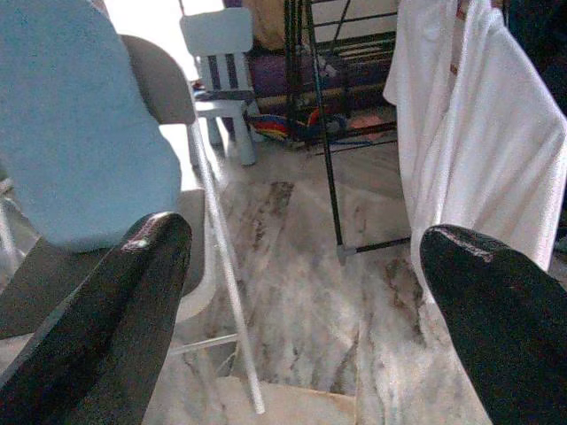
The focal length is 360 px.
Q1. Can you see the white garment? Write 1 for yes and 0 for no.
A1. 1

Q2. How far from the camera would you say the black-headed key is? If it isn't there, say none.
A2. none

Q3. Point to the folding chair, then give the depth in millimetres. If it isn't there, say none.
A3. (79, 134), 614 millimeters

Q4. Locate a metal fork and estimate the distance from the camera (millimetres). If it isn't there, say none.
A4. none

